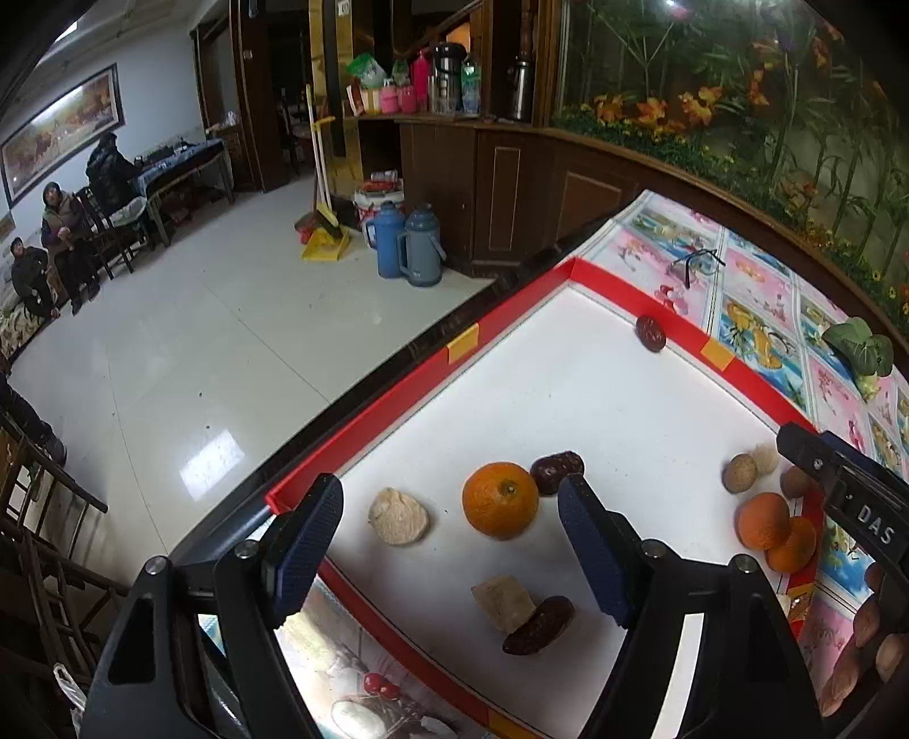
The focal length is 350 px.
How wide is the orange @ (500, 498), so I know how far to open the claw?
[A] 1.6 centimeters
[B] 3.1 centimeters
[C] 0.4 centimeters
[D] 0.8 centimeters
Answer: [B]
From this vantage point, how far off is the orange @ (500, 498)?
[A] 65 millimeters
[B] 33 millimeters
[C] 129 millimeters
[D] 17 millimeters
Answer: [C]
